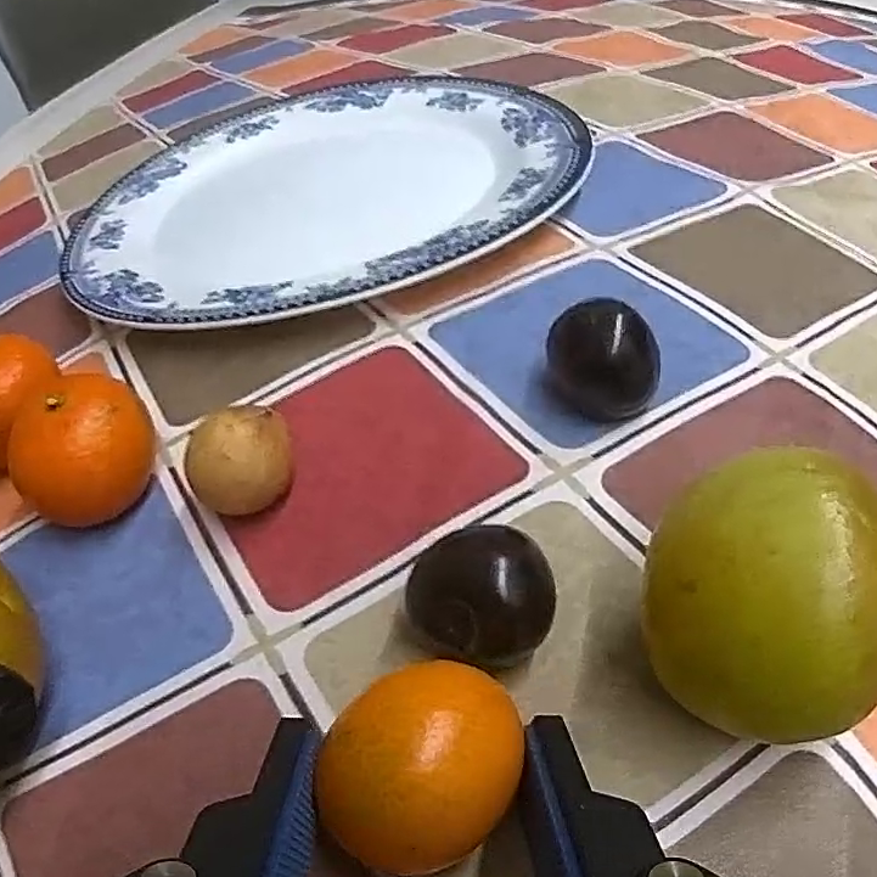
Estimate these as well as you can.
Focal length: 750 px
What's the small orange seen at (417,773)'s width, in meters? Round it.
0.03 m
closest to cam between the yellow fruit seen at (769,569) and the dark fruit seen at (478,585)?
the yellow fruit
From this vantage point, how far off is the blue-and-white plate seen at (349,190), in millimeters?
277 mm
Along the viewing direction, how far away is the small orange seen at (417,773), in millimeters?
101 mm
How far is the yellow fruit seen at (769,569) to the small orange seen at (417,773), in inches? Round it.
2 in
